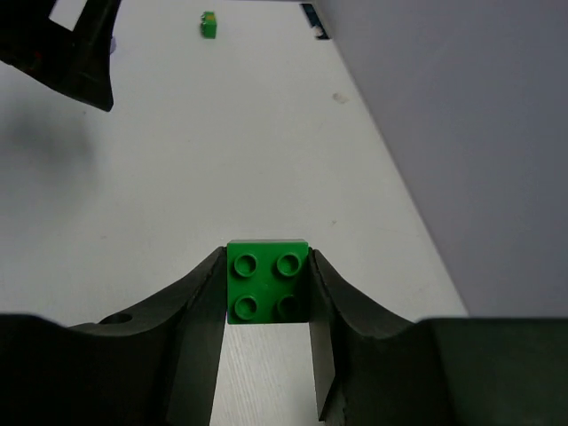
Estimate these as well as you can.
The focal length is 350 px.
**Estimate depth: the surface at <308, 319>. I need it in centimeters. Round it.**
approximately 13 cm

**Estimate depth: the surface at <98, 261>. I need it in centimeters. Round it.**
approximately 43 cm

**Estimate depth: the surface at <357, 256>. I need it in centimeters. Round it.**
approximately 54 cm

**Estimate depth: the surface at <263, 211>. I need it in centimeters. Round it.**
approximately 53 cm

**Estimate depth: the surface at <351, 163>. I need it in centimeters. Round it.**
approximately 61 cm

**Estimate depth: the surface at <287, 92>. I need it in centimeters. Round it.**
approximately 64 cm

